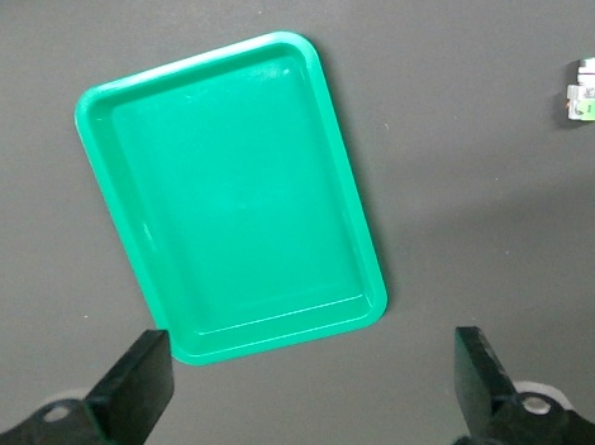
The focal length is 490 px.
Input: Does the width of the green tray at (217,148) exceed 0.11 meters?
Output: Yes
